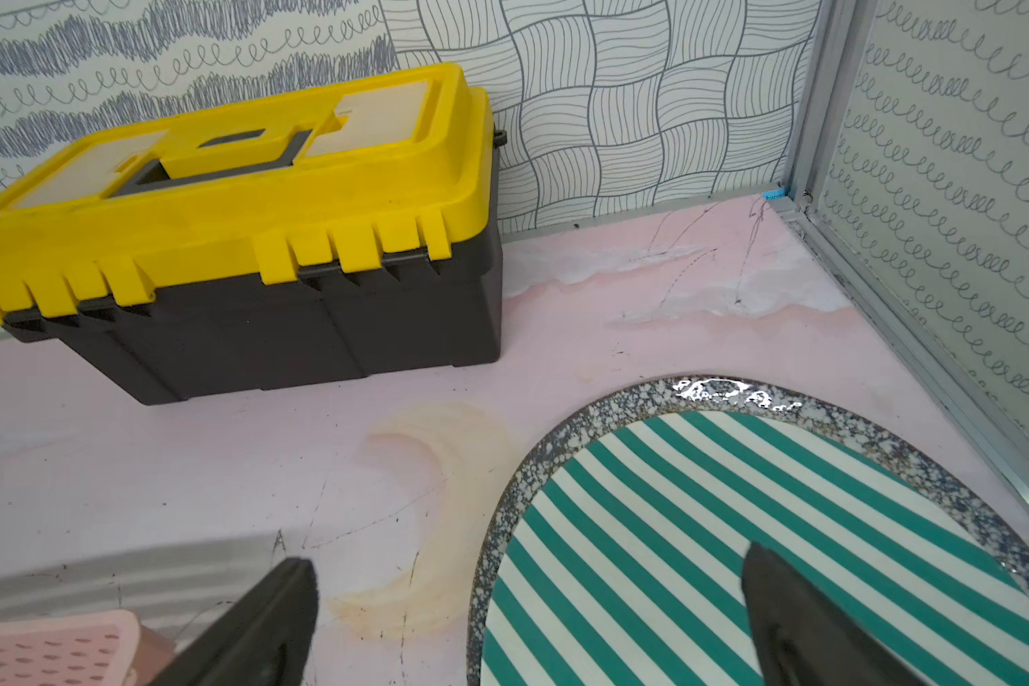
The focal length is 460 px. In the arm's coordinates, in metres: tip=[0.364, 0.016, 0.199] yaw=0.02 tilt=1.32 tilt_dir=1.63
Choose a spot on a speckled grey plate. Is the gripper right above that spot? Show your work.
Speckled grey plate: pixel (676, 393)
Where the gripper would land: below the image
Gap right in the image ≈ 0.081 m
Gap up in the image ≈ 0.167 m
Image right, in the arm's axes = (cos(yaw), sin(yaw)) = (cos(0.02), sin(0.02)) = (1.000, 0.020)
Image up, in the arm's axes = (-sin(yaw), cos(yaw)) = (-0.020, 1.000)
Move = gap right × image right + gap up × image up = 0.081 × (1.000, 0.020) + 0.167 × (-0.020, 1.000) = (0.078, 0.169) m
New position = tip + move = (0.364, 0.016) + (0.078, 0.169) = (0.442, 0.185) m
Distance to move = √(0.078² + 0.169²) = 0.186 m
Lined up (within 0.02 m)? 0.186 ≥ 0.02, so no
